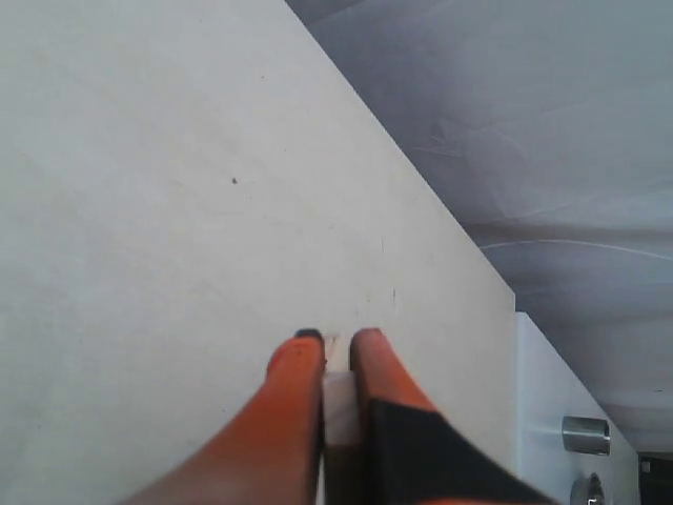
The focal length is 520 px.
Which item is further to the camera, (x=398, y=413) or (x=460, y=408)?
(x=460, y=408)

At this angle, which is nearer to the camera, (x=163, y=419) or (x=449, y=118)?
(x=163, y=419)

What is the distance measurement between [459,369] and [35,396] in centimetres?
57.1

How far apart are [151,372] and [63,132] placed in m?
0.150

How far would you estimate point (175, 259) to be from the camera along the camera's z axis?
343 millimetres

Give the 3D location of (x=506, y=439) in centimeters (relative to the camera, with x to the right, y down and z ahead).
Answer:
(27.6, 34.0, 84.2)

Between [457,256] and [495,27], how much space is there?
0.325 m

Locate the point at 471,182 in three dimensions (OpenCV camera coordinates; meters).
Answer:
(0.227, -0.076, 0.861)

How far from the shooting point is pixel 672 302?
1058mm

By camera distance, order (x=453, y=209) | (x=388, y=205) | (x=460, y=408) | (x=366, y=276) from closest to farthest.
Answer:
1. (x=366, y=276)
2. (x=388, y=205)
3. (x=460, y=408)
4. (x=453, y=209)

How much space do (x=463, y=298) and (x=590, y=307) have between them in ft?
1.749

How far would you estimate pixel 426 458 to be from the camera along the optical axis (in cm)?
6.9

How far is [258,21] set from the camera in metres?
0.456

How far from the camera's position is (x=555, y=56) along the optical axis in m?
0.629

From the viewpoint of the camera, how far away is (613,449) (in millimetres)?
1659

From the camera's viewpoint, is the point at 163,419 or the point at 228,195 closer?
the point at 163,419

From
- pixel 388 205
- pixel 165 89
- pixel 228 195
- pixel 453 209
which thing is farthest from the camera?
pixel 453 209

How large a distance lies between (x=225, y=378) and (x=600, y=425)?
1025 mm

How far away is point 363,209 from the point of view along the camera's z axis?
56.2 centimetres

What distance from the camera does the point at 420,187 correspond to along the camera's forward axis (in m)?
0.702

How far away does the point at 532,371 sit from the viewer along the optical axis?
3.258ft

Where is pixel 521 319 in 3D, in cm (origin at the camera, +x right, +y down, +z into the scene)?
(35.6, 17.4, 99.6)

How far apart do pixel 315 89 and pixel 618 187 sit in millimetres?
541
